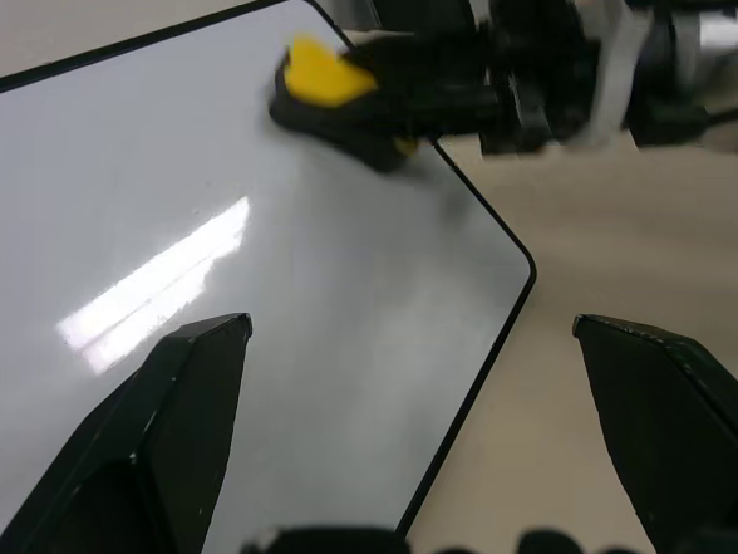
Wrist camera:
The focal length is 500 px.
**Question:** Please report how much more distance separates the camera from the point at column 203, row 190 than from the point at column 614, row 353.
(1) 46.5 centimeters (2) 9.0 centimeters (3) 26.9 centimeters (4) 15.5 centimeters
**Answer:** 2

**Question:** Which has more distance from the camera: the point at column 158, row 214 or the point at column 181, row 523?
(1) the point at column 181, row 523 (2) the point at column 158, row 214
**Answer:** 2

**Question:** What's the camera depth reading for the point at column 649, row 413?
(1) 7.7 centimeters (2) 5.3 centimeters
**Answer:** 1

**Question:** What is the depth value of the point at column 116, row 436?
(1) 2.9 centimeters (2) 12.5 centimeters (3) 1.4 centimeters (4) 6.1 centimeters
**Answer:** 4

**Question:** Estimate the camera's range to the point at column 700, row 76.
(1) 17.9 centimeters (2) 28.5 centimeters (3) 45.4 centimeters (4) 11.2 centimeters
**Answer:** 1

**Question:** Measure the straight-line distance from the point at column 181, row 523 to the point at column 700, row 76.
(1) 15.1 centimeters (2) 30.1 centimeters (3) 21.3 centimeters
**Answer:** 3

